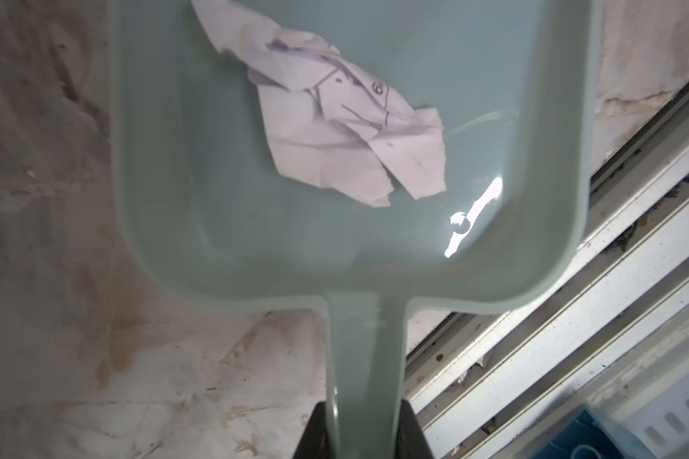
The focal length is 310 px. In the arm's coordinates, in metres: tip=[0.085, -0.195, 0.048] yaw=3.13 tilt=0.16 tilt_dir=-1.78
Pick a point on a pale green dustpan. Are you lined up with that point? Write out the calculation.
Pale green dustpan: pixel (478, 34)
Going straight down, the gripper lands at: (355, 426)
Error right in the image ~ 0.040 m
Error up in the image ~ 0.106 m
Image right, in the arm's axes = (cos(yaw), sin(yaw)) = (cos(3.13), sin(3.13)) = (-1.000, 0.012)
Image up, in the arm's axes = (-sin(yaw), cos(yaw)) = (-0.012, -1.000)
Move = error right * image right + error up * image up = 0.040 * (-1.000, 0.012) + 0.106 * (-0.012, -1.000) = (-0.041, -0.106) m
Target = tip + move = (0.085, -0.195) + (-0.041, -0.106) = (0.044, -0.301) m
Length of the move = sqrt((-0.041)**2 + (-0.106)**2) = 0.114 m
Lined up (within 0.02 m)? 0.114 >= 0.02, so no
